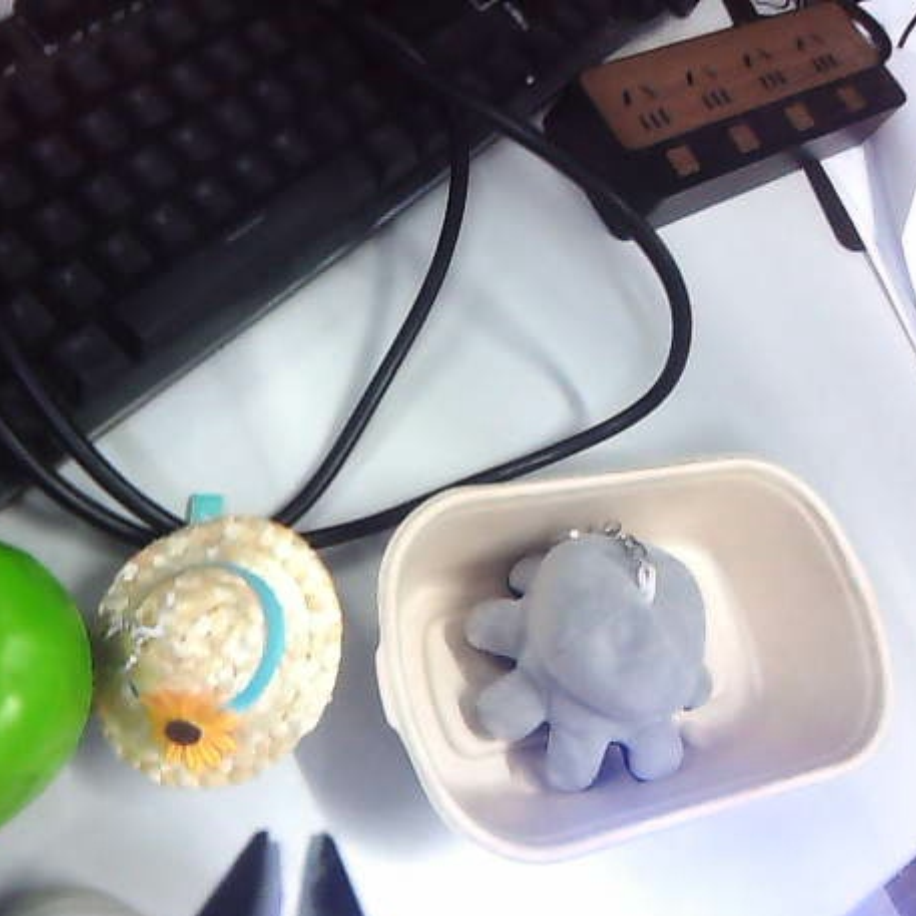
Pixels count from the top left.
Input: Between the woven straw hat @ 219,646 and the black keyboard @ 123,183, how far is it (centimetres)?
Output: 16.3
Input: Can I get the width of the woven straw hat @ 219,646 (centimetres)?
Output: 6.5
Input: Distance of the woven straw hat @ 219,646 from the lens (centimetres)?
Output: 23.2
